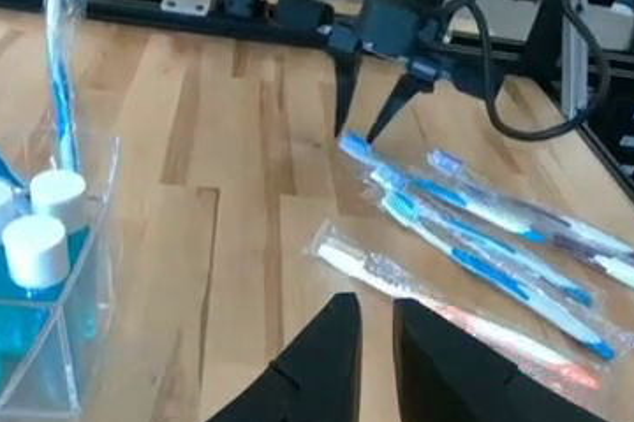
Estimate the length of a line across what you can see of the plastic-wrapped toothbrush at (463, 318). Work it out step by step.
Actual size ≈ 19.5 cm
Edges: (315, 237), (591, 389)
Size in pixels = √((591 − 315)² + (389 − 237)²) = 315 px
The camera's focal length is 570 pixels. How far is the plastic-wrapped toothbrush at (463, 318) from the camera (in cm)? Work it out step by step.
Depth = focal length × actual size ÷ size in pixels = 570 × 19.5 ÷ 315 = 35.3 cm
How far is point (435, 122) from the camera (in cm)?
56.2
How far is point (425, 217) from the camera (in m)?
0.432
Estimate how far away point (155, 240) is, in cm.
36.7
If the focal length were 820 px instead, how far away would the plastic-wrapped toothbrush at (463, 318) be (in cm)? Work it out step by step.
Depth = focal length × actual size ÷ size in pixels = 820 × 19.5 ÷ 315 = 50.8 cm
